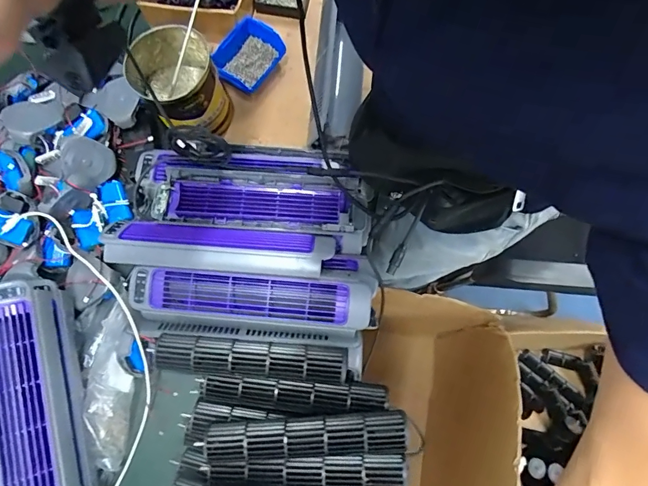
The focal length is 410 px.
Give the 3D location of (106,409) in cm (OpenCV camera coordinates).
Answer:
(-29.2, 22.3, 53.7)

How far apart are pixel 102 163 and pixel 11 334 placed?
272mm

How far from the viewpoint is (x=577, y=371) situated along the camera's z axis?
115.6cm

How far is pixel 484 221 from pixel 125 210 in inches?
20.22

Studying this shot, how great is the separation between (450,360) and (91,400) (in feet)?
2.67

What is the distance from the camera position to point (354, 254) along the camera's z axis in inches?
21.36

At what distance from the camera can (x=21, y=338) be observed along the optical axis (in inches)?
18.79

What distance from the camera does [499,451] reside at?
2.454 feet

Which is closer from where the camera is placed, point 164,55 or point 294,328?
point 294,328

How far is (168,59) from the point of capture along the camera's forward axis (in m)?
0.63

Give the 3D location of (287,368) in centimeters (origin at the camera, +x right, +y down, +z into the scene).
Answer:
(-4.2, 14.6, 47.1)

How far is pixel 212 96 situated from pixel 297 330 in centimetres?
36.1

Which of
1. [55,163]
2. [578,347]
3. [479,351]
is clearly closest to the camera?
[55,163]

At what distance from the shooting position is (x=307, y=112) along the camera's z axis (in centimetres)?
66.1

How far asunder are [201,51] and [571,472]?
0.66 metres

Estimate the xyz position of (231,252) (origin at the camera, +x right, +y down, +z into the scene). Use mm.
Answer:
(-118, 12, 514)

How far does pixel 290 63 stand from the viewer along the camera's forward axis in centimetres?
70.8

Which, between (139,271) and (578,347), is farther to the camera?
(578,347)

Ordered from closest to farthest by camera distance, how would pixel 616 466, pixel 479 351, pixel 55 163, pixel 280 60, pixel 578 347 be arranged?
pixel 616 466, pixel 55 163, pixel 280 60, pixel 479 351, pixel 578 347

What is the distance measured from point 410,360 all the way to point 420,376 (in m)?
0.06

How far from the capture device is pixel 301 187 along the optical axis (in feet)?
1.88

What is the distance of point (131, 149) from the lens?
2.077ft

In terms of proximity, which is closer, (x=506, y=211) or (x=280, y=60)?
(x=506, y=211)
